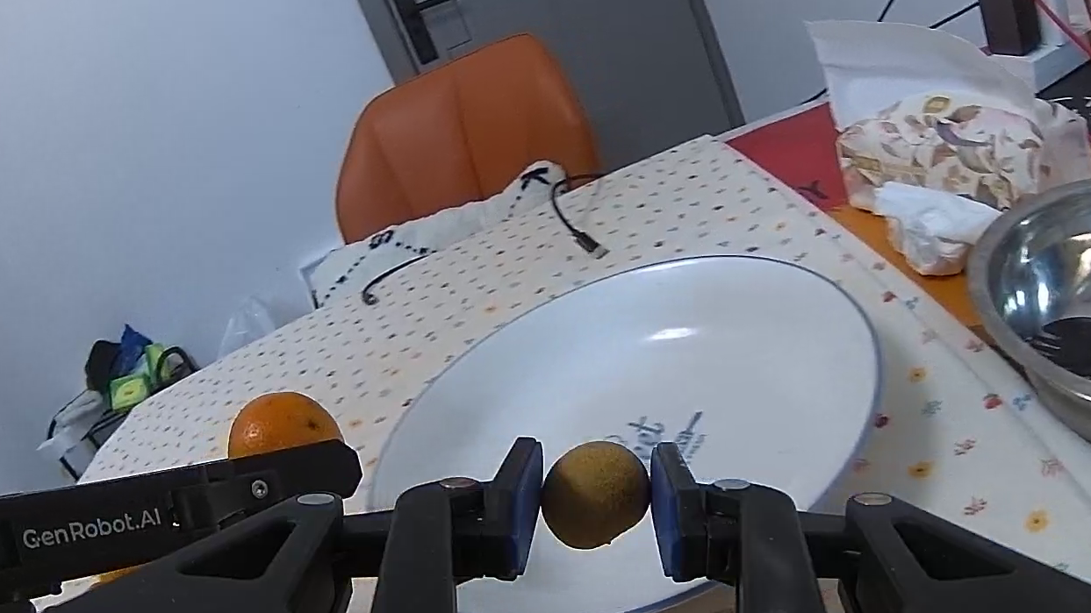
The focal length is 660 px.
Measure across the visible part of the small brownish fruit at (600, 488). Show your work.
Real span ≈ 2.2 cm
Edge pixels: (548, 526), (639, 460)
Apparent span = sqrt((639 - 548)^2 + (526 - 460)^2) = 112 px
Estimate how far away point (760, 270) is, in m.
0.29
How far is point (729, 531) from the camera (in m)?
0.09
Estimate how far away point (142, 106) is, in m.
1.50
